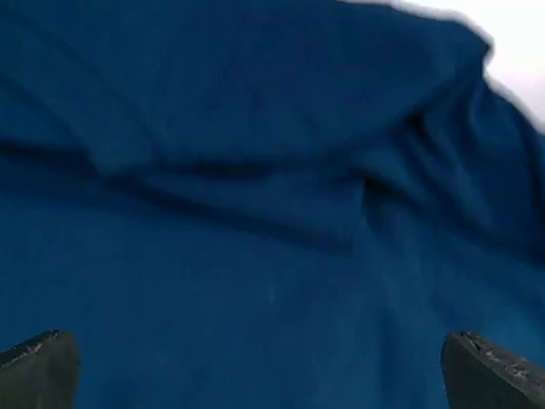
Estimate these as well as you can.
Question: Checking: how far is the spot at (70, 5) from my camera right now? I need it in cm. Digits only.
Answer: 22.5

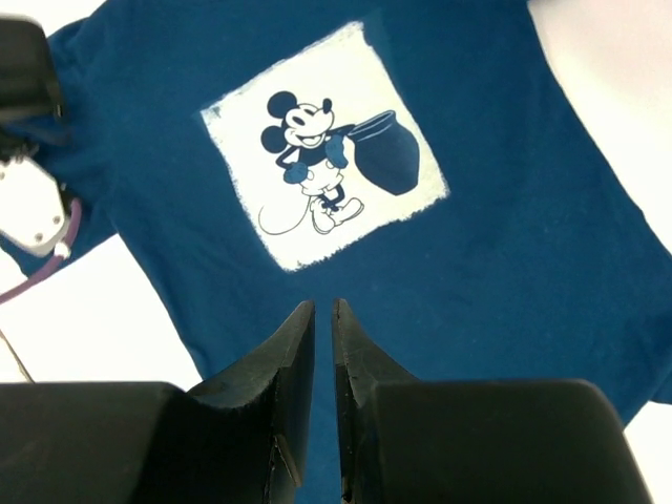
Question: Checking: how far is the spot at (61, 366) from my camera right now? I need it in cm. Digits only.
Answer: 41.1

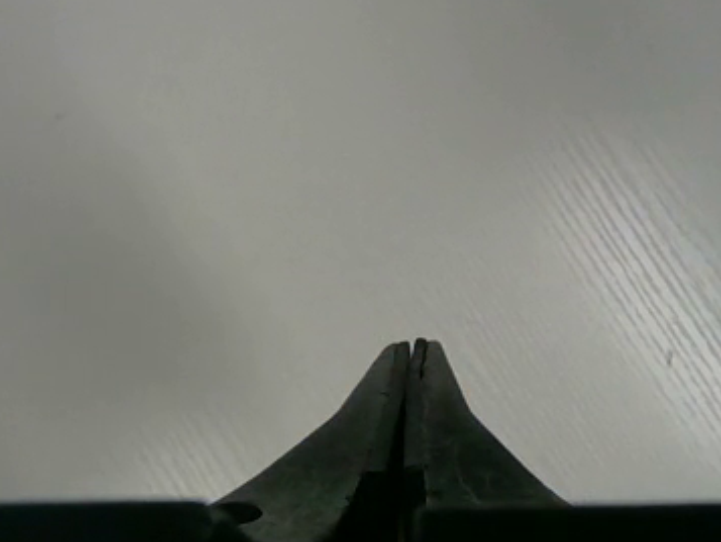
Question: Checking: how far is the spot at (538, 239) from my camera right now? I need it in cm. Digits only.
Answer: 34.0

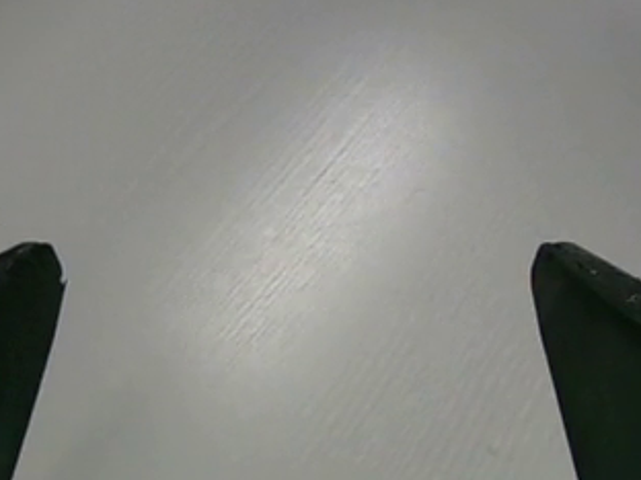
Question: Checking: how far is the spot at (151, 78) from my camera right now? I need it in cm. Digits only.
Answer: 41.8

